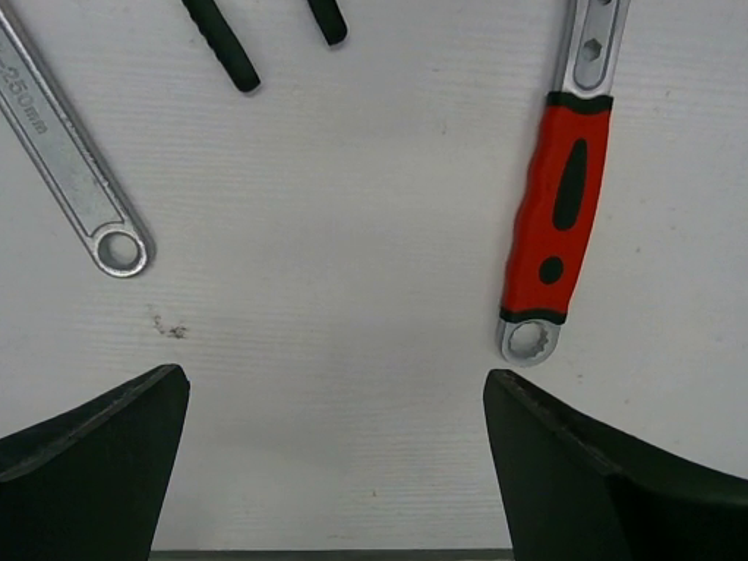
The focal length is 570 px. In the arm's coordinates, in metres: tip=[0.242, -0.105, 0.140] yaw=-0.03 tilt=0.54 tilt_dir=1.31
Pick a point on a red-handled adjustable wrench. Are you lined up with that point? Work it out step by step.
Red-handled adjustable wrench: at (559, 217)
Going straight down, the gripper lands at: (306, 254)
Offset right in the picture ~ 0.114 m
Offset up in the picture ~ 0.018 m
Picture right, in the arm's axes = (cos(yaw), sin(yaw)) = (cos(-0.03), sin(-0.03)) = (1.000, -0.030)
Picture up, in the arm's axes = (-sin(yaw), cos(yaw)) = (0.030, 1.000)
Move = offset right * picture right + offset up * picture up = 0.114 * (1.000, -0.030) + 0.018 * (0.030, 1.000) = (0.115, 0.015) m
Target = tip + move = (0.242, -0.105) + (0.115, 0.015) = (0.357, -0.090) m
Length of the move = sqrt(0.115**2 + 0.015**2) = 0.116 m
Lined up (within 0.02 m)? 0.116 >= 0.02, so no
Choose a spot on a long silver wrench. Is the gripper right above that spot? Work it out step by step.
Long silver wrench: at (32, 116)
Going straight down, the gripper lands at: (306, 254)
Offset right in the picture ~ -0.111 m
Offset up in the picture ~ 0.063 m
Picture right, in the arm's axes = (cos(yaw), sin(yaw)) = (cos(-0.03), sin(-0.03)) = (1.000, -0.030)
Picture up, in the arm's axes = (-sin(yaw), cos(yaw)) = (0.030, 1.000)
Move = offset right * picture right + offset up * picture up = -0.111 * (1.000, -0.030) + 0.063 * (0.030, 1.000) = (-0.109, 0.066) m
Target = tip + move = (0.242, -0.105) + (-0.109, 0.066) = (0.133, -0.039) m
Length of the move = sqrt((-0.109)**2 + 0.066**2) = 0.127 m
Lined up (within 0.02 m)? 0.127 >= 0.02, so no
